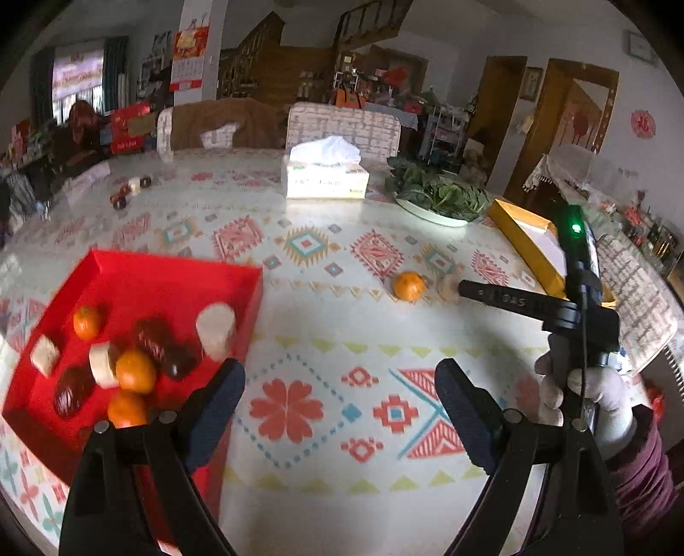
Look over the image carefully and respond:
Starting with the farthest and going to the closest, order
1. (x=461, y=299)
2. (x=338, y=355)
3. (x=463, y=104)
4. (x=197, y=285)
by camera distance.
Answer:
(x=463, y=104) > (x=461, y=299) > (x=197, y=285) > (x=338, y=355)

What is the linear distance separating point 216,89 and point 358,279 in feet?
9.341

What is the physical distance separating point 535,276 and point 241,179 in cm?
57.7

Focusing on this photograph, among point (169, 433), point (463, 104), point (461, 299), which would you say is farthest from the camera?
point (463, 104)

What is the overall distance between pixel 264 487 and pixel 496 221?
614mm

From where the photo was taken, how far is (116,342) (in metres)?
0.174

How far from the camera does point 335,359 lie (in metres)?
0.216

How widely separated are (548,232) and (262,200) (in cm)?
71.0

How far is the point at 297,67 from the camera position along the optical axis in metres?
2.687

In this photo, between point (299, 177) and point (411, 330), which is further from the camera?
point (299, 177)

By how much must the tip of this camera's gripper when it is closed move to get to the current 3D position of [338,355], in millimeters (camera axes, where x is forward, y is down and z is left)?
(89, 22, 2)

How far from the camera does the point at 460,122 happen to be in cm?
299.5

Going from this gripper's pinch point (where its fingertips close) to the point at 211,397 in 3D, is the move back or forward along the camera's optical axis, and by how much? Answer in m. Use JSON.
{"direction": "back", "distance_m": 0.051}

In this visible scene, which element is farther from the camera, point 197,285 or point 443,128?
point 443,128

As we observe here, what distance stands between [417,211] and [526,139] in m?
2.730

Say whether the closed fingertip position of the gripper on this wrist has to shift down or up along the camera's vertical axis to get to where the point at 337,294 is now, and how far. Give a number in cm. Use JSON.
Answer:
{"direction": "up", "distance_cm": 2.9}

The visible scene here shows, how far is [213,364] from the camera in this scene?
188 mm

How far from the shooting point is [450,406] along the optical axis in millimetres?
90

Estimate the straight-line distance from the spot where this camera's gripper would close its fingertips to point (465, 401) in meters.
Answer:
0.068

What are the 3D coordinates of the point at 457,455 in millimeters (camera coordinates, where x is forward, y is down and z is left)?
(163, 133, -93)

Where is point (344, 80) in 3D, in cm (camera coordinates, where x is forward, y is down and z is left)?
(204.8, -210.5, -3.9)

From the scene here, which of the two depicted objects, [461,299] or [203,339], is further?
[461,299]

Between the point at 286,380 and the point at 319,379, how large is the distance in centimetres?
2.7

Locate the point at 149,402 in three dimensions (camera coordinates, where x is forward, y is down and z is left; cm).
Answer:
(14.9, 8.8, 14.7)

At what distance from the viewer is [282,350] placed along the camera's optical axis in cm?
21.4

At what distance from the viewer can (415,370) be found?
21.9 centimetres

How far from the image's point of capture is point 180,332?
0.659 ft
